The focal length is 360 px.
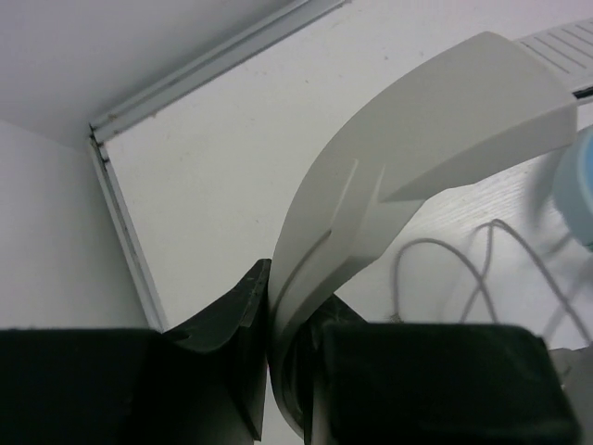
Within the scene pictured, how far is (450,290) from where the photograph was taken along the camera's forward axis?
421 millimetres

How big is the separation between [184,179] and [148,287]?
16.5 cm

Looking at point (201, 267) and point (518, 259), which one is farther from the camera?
point (201, 267)

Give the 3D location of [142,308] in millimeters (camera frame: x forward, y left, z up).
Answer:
(608, 265, -136)

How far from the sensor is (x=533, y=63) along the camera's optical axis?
0.066 metres

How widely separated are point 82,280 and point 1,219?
130mm

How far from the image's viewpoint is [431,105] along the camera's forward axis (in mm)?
73

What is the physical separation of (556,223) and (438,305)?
0.160m

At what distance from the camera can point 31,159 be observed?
1.789ft

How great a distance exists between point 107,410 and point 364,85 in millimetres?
491

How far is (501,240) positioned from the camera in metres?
0.414

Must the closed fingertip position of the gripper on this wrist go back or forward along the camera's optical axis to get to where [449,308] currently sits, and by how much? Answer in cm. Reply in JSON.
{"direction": "forward", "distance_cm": 27.0}

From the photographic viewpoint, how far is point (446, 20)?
0.454 meters

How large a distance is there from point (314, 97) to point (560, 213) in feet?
1.065

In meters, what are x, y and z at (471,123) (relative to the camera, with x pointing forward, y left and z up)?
(0.065, -0.031, 0.019)

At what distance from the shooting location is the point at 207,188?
0.501 m

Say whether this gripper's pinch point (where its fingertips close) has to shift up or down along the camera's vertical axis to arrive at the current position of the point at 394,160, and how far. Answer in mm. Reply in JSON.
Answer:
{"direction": "up", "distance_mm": 30}

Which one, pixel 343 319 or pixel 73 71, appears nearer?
pixel 343 319

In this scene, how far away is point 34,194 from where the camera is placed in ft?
1.712

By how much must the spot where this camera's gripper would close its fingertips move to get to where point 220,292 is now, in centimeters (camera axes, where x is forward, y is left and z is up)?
(33.3, 9.9, -7.0)

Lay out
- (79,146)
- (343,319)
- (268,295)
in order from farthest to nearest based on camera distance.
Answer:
(79,146)
(268,295)
(343,319)

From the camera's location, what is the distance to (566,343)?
0.391m

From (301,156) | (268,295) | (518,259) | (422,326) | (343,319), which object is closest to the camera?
(422,326)

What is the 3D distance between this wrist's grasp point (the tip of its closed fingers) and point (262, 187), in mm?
343

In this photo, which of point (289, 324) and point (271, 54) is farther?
point (271, 54)

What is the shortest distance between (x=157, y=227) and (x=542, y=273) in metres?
0.490

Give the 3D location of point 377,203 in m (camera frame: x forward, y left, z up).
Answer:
(0.073, -0.016, 0.005)
